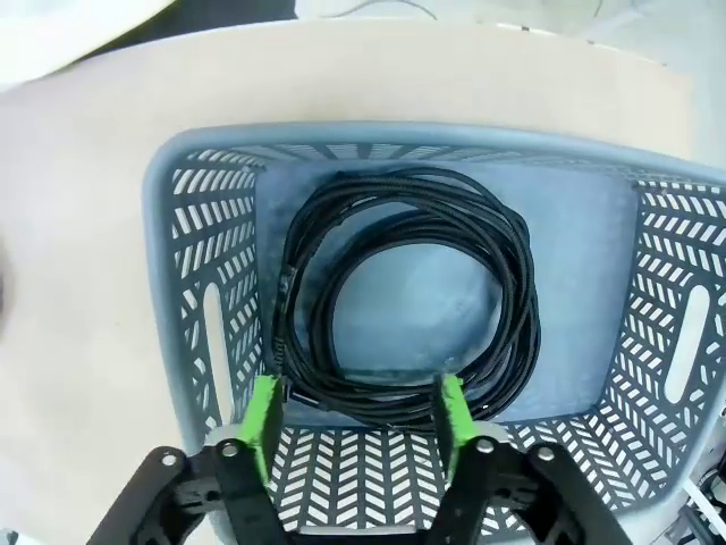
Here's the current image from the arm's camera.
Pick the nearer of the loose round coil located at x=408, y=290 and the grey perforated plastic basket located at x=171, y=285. grey perforated plastic basket
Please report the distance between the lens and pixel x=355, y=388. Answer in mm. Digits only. 286
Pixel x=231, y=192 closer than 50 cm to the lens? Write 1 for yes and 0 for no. 1
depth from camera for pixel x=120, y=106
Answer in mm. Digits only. 238
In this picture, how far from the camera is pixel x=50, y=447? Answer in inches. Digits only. 13.0
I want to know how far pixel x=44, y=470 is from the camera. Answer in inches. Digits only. 13.5
